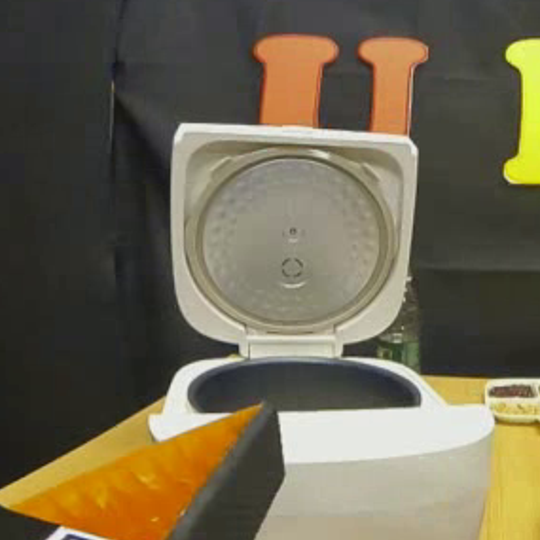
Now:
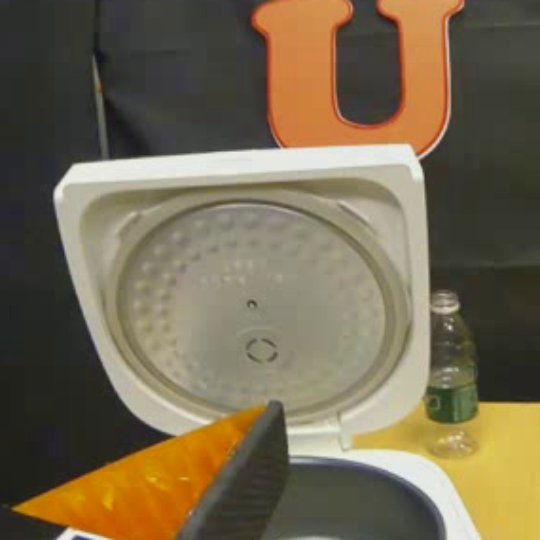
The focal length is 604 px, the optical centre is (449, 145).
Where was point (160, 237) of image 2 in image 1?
[241, 176]
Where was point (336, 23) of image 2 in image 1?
[323, 61]
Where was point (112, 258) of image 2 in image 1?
[202, 189]
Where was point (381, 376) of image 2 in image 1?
[369, 297]
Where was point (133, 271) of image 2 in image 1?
[216, 199]
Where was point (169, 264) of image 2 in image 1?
[243, 195]
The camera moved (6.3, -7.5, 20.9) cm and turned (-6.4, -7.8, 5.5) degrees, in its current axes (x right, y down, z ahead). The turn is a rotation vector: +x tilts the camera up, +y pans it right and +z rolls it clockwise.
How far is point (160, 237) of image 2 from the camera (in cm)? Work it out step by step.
Same point in image 1: (241, 176)
Lens distortion: too large to triangulate
Depth ≈ 33.4 cm
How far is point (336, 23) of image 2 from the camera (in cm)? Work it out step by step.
Same point in image 1: (323, 61)
Lens distortion: too large to triangulate
Depth ≈ 89.9 cm
